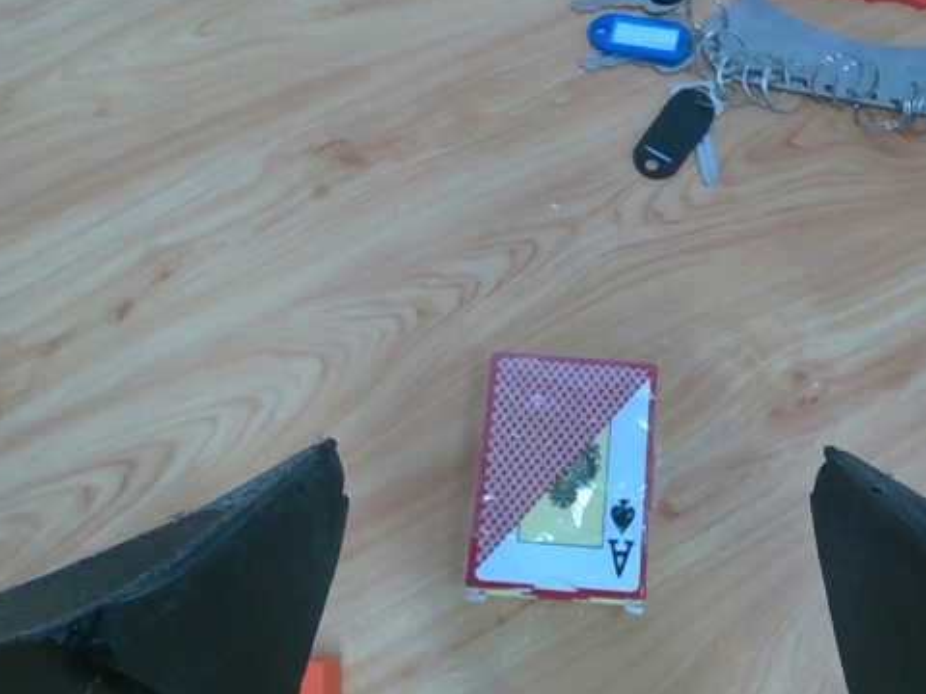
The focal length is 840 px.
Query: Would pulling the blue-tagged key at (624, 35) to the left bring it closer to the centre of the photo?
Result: Yes
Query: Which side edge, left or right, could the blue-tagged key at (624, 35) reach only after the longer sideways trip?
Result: Left
